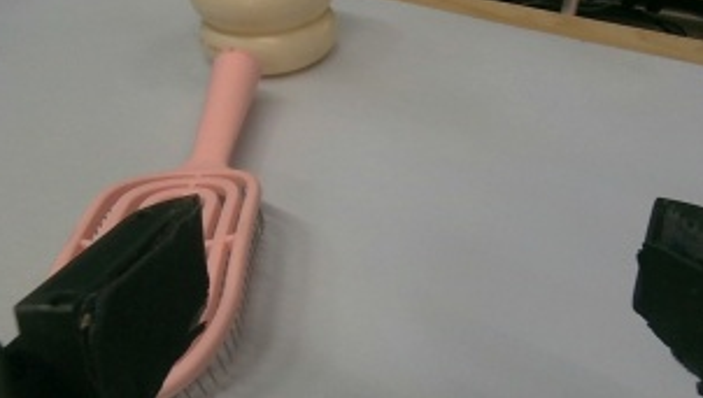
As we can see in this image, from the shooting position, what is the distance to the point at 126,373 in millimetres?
68

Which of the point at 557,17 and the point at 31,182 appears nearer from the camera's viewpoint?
the point at 31,182

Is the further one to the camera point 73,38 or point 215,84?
point 73,38

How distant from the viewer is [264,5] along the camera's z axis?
330mm

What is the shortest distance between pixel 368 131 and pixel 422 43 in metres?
0.13

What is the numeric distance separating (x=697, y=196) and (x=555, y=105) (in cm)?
10.4

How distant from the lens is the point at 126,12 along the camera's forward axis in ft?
1.54

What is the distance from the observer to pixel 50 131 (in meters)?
0.33

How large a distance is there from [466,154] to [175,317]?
0.24 meters

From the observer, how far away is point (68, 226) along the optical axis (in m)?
0.26

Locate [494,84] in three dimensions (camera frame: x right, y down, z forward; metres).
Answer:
(0.101, -0.080, 0.352)

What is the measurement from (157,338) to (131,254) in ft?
0.04

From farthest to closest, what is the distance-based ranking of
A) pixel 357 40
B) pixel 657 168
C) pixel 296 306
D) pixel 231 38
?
pixel 357 40, pixel 231 38, pixel 657 168, pixel 296 306

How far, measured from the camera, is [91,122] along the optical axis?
0.33 metres

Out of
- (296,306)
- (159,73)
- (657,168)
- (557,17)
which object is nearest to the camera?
(296,306)

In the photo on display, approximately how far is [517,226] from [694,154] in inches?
5.05

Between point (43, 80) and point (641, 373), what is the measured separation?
41.7 centimetres

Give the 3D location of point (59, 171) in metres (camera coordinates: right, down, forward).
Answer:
(-0.168, -0.016, 0.296)

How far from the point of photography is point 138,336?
70 millimetres

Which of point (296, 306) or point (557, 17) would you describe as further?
point (557, 17)

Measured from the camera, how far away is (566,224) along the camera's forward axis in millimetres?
249

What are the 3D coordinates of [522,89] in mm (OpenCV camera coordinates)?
(119, -76, 345)

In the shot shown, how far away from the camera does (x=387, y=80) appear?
14.19 inches
